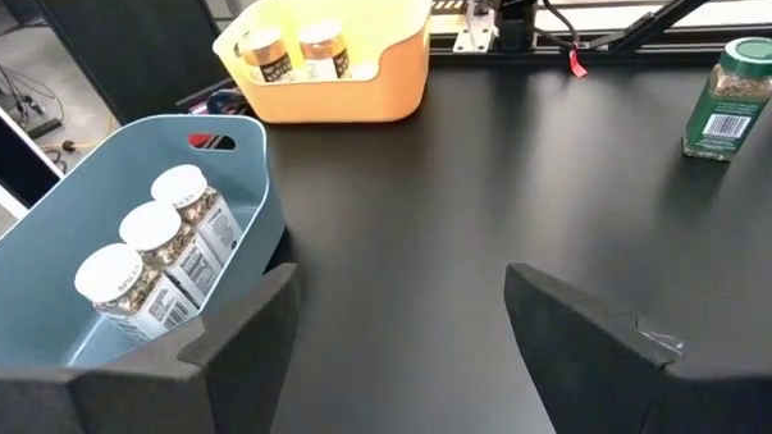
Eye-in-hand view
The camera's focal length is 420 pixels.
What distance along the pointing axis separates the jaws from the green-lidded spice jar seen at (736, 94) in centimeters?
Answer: Along where the gripper points, the separation between its tips and the green-lidded spice jar seen at (736, 94) is 28.3 cm.
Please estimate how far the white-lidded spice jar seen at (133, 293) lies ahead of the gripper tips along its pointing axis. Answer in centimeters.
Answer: The fingertips would draw level with the white-lidded spice jar seen at (133, 293) after a forward move of 17.7 cm.
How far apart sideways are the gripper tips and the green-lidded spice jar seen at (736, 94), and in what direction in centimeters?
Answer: The off-center distance of the green-lidded spice jar seen at (736, 94) from the gripper centerline is 31.9 cm to the right.
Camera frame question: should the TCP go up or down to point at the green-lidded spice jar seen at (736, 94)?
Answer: For the jaws to point directly at the green-lidded spice jar seen at (736, 94), the camera frame direction is up.
